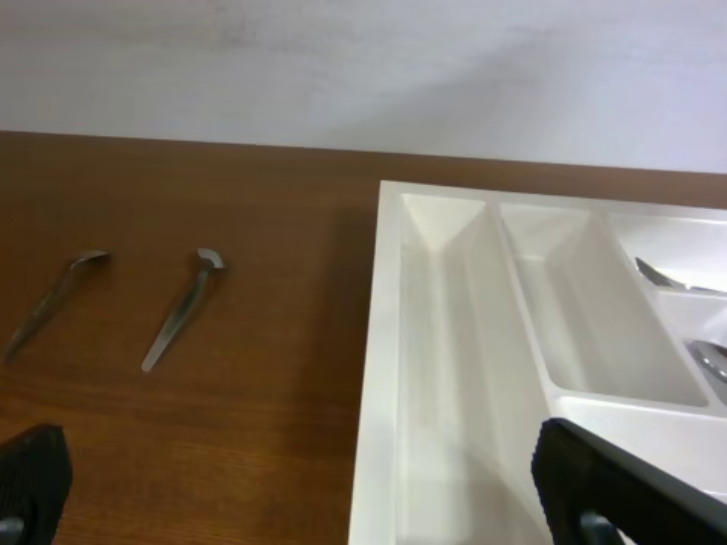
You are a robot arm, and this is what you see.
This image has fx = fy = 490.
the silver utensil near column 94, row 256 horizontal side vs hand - left
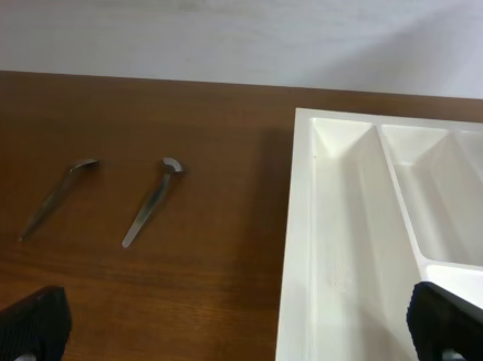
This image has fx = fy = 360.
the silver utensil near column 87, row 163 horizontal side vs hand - left
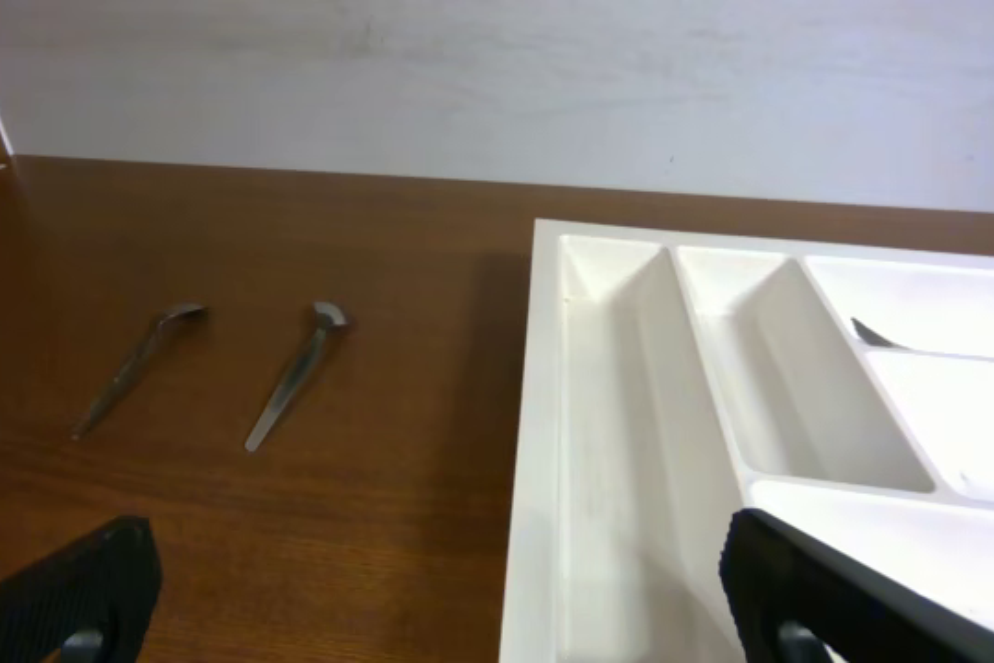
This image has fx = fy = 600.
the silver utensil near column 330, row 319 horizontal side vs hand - left
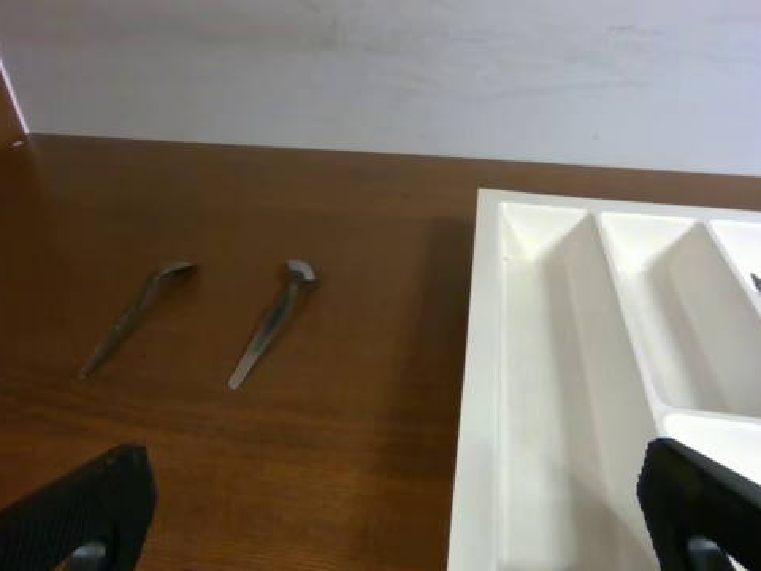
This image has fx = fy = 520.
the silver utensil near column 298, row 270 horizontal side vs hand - left
